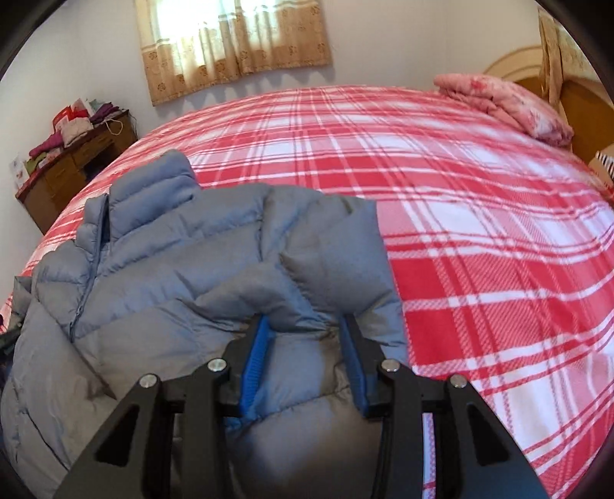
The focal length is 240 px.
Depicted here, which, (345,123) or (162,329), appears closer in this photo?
(162,329)

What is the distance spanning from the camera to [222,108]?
0.758 metres

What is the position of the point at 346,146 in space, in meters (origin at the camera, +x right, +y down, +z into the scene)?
(0.066, -0.159, 0.294)

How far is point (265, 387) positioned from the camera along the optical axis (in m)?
0.095

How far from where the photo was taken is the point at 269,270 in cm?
11.9

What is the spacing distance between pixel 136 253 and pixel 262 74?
1.968 m

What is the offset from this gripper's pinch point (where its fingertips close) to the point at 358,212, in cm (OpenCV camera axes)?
(3.5, -6.6, 0.8)

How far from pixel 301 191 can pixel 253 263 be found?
0.073 meters

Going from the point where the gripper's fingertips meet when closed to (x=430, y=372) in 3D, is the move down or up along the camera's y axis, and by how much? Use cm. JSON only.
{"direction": "down", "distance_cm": 2.4}

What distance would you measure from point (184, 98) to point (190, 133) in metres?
1.609

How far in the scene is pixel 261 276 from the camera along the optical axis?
0.117 meters

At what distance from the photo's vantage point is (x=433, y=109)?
0.453 meters

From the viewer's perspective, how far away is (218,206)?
178 millimetres

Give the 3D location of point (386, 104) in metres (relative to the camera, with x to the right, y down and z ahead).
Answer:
(0.228, -0.407, 0.481)

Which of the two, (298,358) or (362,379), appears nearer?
(362,379)

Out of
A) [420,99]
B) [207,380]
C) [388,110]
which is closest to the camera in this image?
[207,380]

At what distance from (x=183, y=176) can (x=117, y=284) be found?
0.402 ft

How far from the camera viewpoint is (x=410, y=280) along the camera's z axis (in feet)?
0.464

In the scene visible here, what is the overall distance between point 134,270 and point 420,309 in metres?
0.201

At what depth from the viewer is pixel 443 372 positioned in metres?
0.099

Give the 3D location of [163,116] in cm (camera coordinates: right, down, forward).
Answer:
(-125.4, -133.6, 159.8)

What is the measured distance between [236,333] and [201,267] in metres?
0.049

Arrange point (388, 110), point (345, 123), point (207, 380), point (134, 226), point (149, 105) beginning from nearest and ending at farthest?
point (207, 380) → point (134, 226) → point (345, 123) → point (388, 110) → point (149, 105)

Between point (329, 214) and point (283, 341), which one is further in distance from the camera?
point (329, 214)

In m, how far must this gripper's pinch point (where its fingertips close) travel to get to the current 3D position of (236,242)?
0.068

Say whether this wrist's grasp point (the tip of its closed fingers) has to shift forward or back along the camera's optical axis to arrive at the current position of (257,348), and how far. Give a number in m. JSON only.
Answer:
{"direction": "back", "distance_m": 0.038}

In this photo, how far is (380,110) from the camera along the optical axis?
43.6 centimetres
